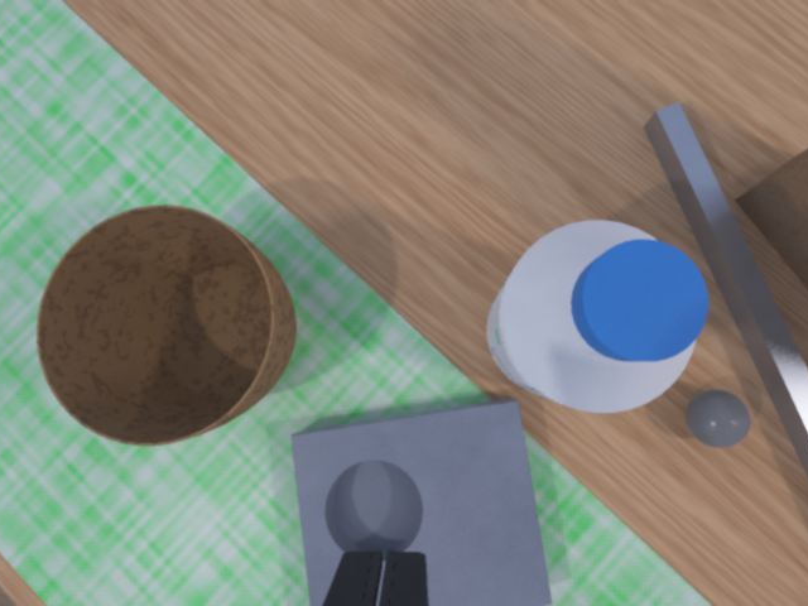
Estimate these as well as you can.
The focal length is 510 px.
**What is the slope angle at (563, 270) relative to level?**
55 degrees

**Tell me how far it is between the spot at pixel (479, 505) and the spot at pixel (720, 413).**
11.2 centimetres

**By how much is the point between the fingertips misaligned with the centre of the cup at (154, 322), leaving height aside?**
11.3 centimetres

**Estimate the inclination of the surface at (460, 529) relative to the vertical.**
90 degrees

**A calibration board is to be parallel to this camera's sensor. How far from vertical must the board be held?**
81 degrees

